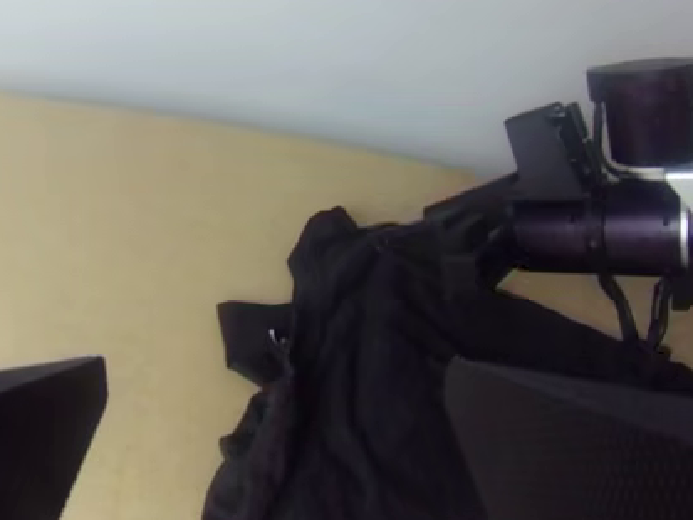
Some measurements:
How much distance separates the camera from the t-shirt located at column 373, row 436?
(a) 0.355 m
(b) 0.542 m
a

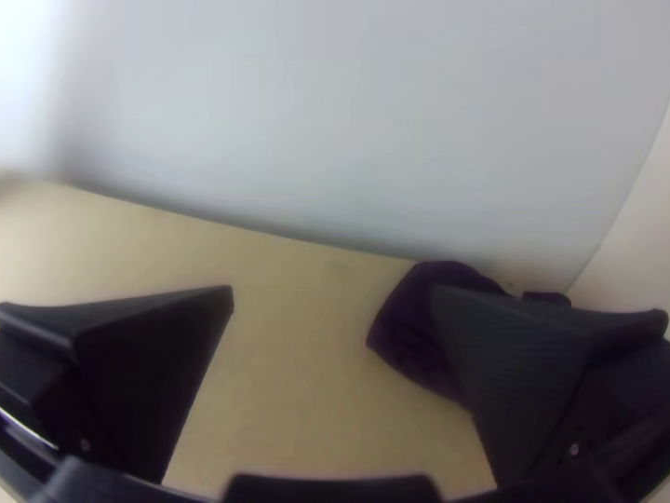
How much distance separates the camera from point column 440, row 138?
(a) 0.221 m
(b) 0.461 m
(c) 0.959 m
b

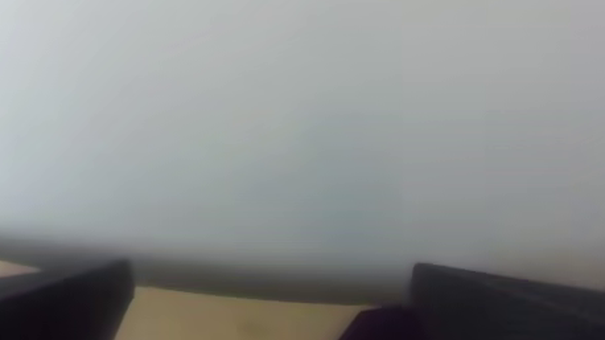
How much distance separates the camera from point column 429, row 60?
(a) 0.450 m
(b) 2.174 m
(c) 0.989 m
a

